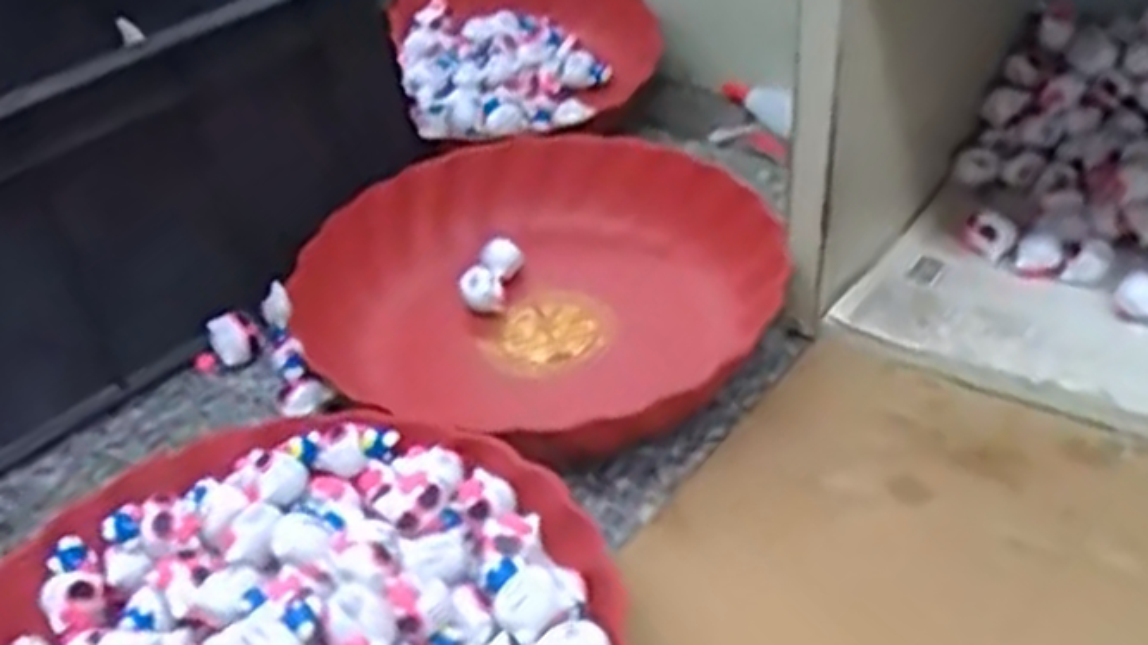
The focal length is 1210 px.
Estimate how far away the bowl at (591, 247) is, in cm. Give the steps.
Opposite edges: (285, 284), (787, 284)
Real span ≈ 25.9 cm
Span in the image = 787 - 285 = 502 px
Distance = focal length × real span / span in the image = 1210 × 25.9 / 502 = 62.4 cm
